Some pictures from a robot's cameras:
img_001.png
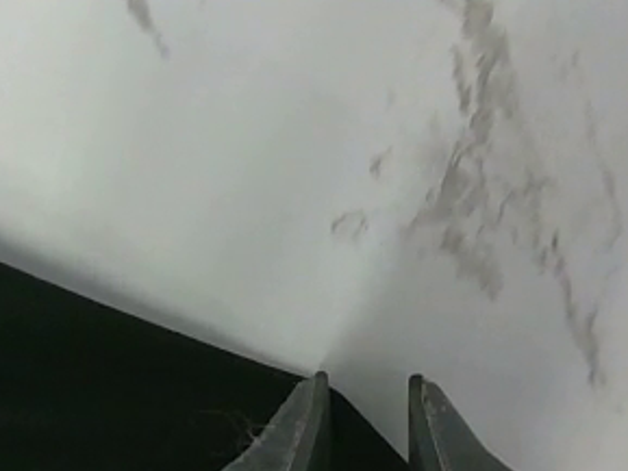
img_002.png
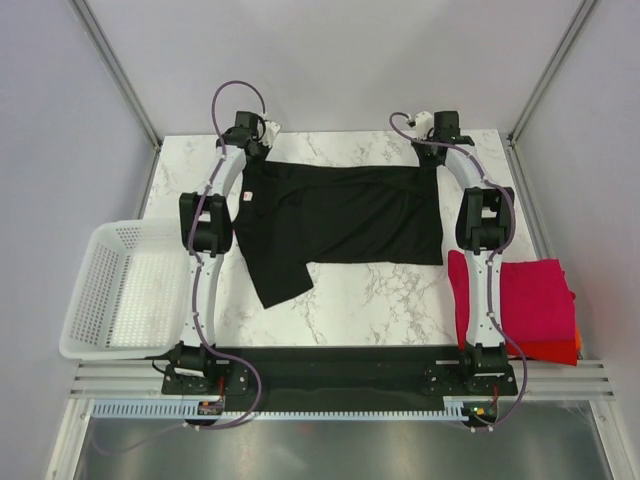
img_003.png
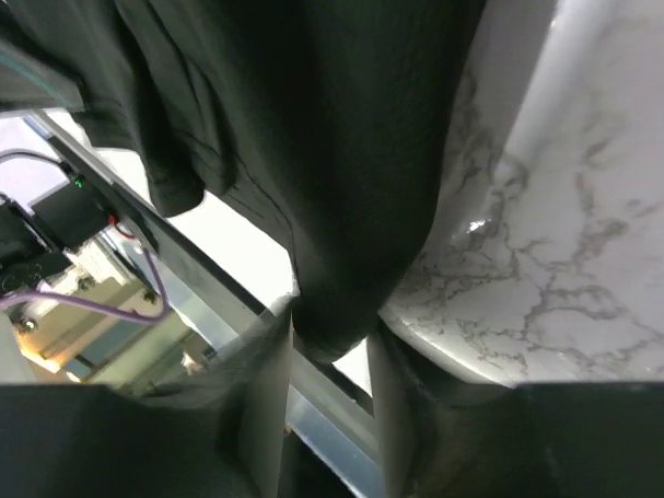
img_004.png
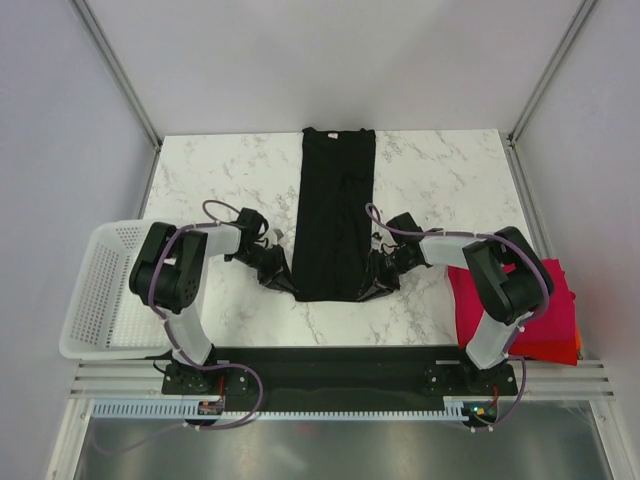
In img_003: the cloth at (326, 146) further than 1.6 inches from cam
yes
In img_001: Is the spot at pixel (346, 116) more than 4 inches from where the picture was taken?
yes
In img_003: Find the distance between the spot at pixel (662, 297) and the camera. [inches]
2.6 inches.
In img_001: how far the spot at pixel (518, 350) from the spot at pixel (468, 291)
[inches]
approx 0.6 inches
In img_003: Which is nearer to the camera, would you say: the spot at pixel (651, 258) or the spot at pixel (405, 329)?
The spot at pixel (651, 258), it seems.
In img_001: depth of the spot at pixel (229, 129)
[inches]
5.8 inches from the camera.
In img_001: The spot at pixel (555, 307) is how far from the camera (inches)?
The camera is 6.2 inches from the spot at pixel (555, 307).
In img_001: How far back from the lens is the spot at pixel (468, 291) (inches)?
Around 6.1 inches.
